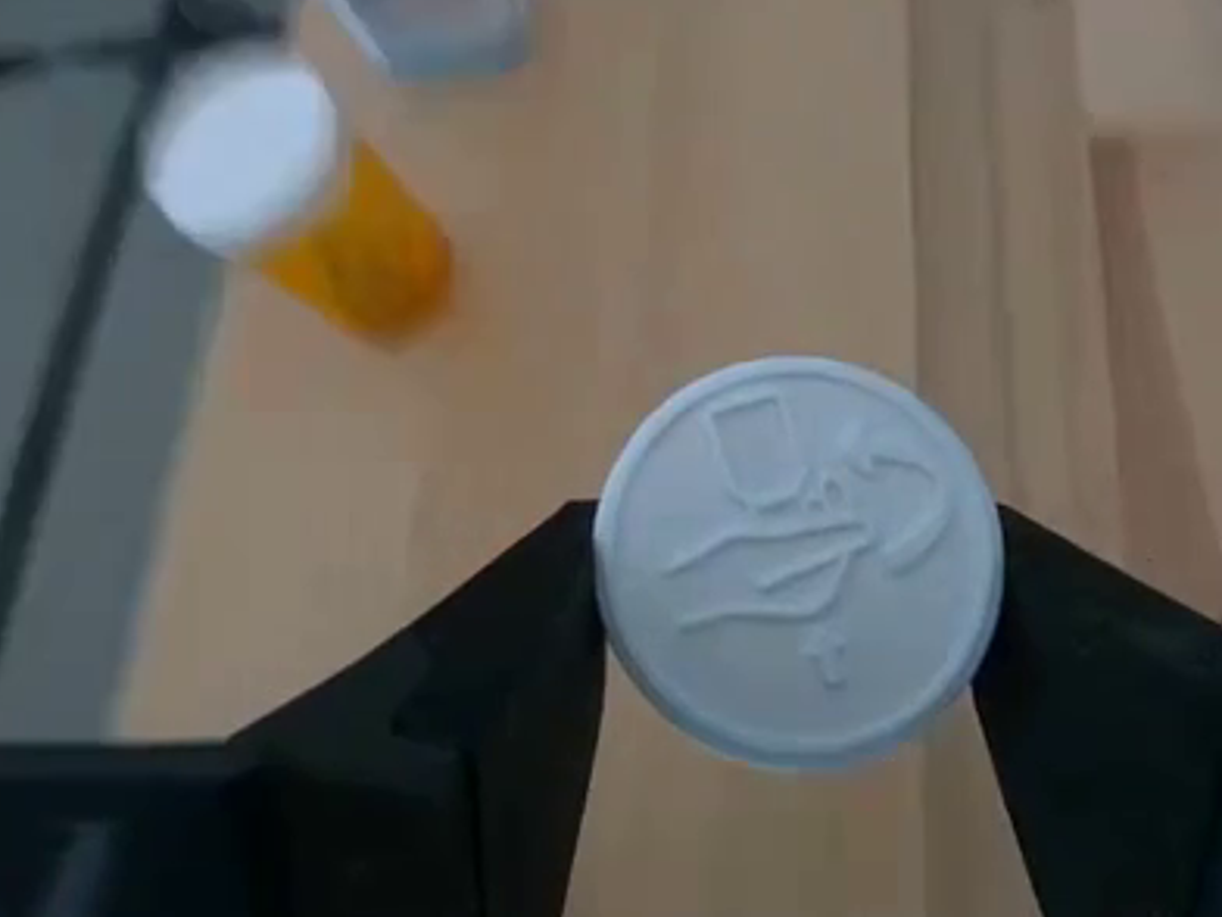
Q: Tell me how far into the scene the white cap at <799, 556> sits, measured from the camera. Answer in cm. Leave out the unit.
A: 9.2
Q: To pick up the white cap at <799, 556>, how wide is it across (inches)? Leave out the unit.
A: 1.4
